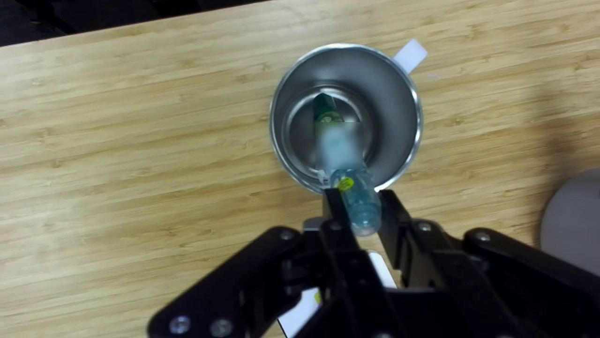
the spot at pixel 462,176/the spot at pixel 353,247 closer to camera - The spot at pixel 353,247.
the spot at pixel 194,126 observed depth - 0.28 meters.
the spot at pixel 42,105 z distance from camera - 0.28 meters.
the spot at pixel 559,100 depth (from camera) - 0.30 meters.
depth reading for the spot at pixel 492,88 - 0.29 meters.
